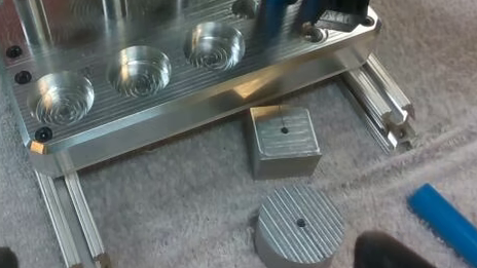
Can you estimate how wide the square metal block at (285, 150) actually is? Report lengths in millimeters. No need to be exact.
42
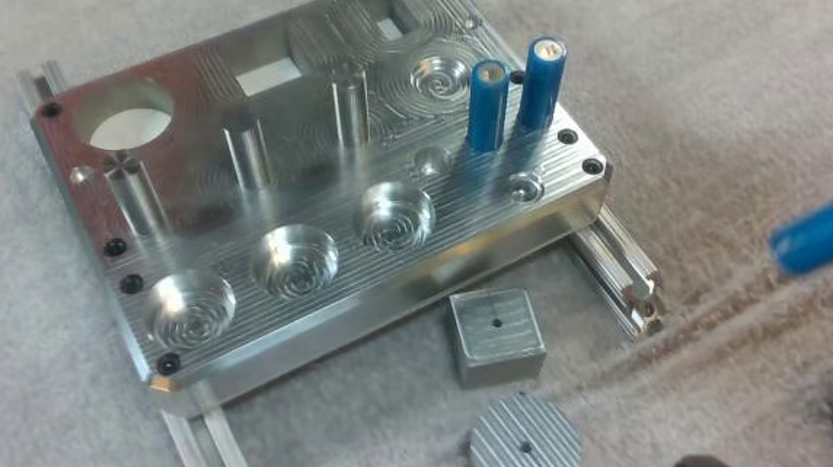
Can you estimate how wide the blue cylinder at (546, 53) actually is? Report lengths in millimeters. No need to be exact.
17
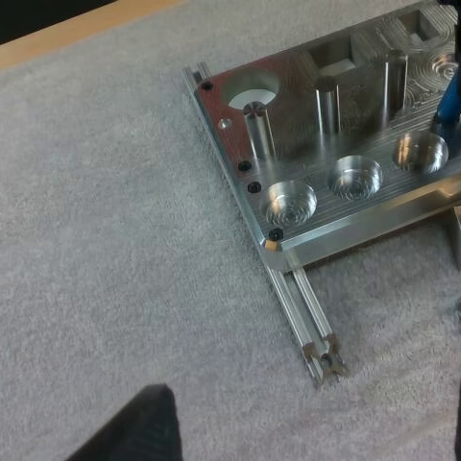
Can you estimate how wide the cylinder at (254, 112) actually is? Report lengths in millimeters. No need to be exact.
16
